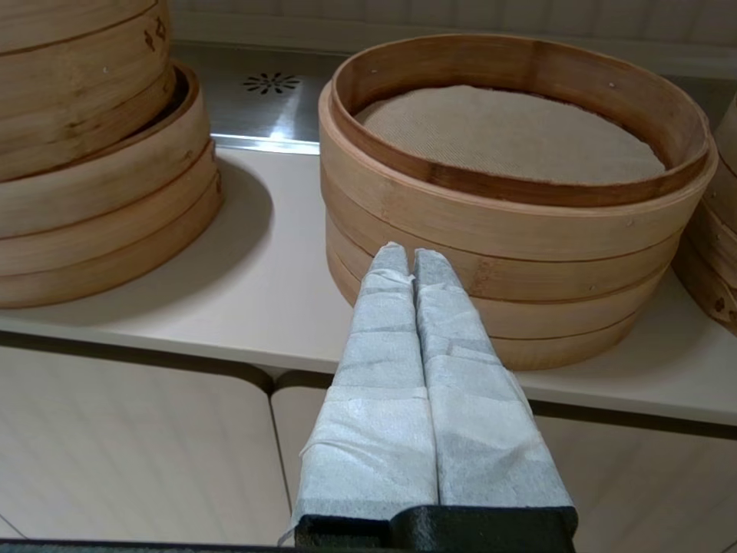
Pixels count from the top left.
How long would a straight line from the spot at pixel column 306, row 153 to the spot at pixel column 613, row 33 be? Use inches. -> Roughly 20.6 in
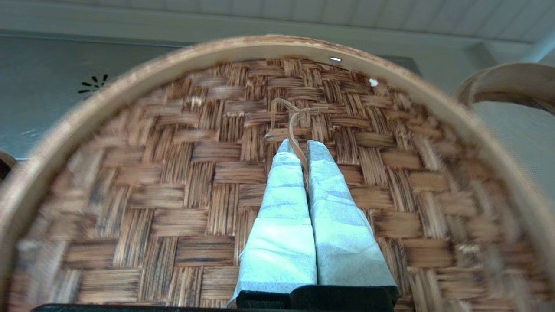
How long would a straight line from the spot at pixel column 479, row 261 to the spot at pixel column 414, row 248 be? Use inches. -> Roughly 1.3 in
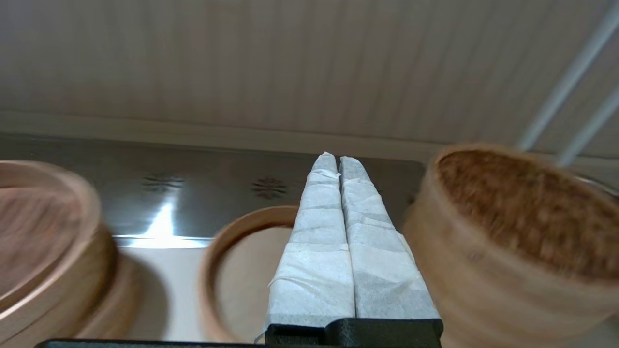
How long would a straight line from the spot at pixel column 478, row 181 to the spot at pixel column 474, row 169 be? Use inches. -> Roughly 1.0 in
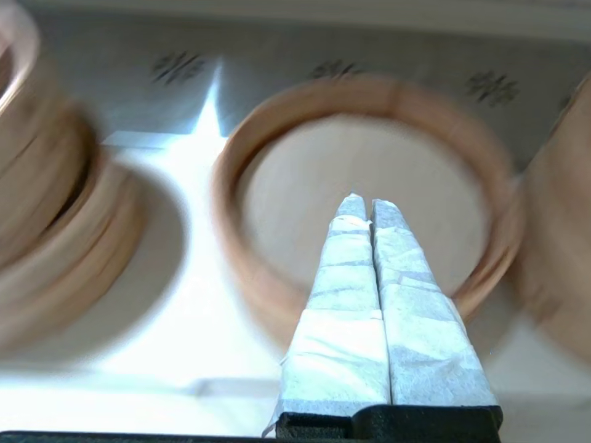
How long would a straight line from the spot at pixel column 61, row 35 to the spot at pixel column 151, row 25 be? Use inches. -> Roughly 5.6 in
